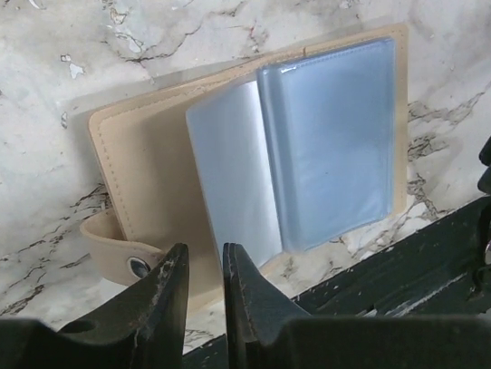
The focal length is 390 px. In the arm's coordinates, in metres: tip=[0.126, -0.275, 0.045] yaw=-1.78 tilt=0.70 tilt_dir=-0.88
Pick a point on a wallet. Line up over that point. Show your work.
Wallet: pixel (216, 179)
Spot straight below the gripper: (177, 223)
Gap right in the picture ≈ 0.014 m
Gap up in the picture ≈ 0.022 m
Picture right, in the arm's axes = (cos(yaw), sin(yaw)) = (cos(-1.78), sin(-1.78)) = (-0.208, -0.978)
Picture up, in the arm's axes = (-sin(yaw), cos(yaw)) = (0.978, -0.208)
Move = gap right * picture right + gap up * picture up = 0.014 * (-0.208, -0.978) + 0.022 * (0.978, -0.208) = (0.019, -0.018) m
New position = tip + move = (0.126, -0.275) + (0.019, -0.018) = (0.145, -0.293) m
Distance to move = sqrt(0.019^2 + (-0.018)^2) = 0.026 m
Lined up before moving (within 0.02 m)? 0.026 >= 0.02, so no
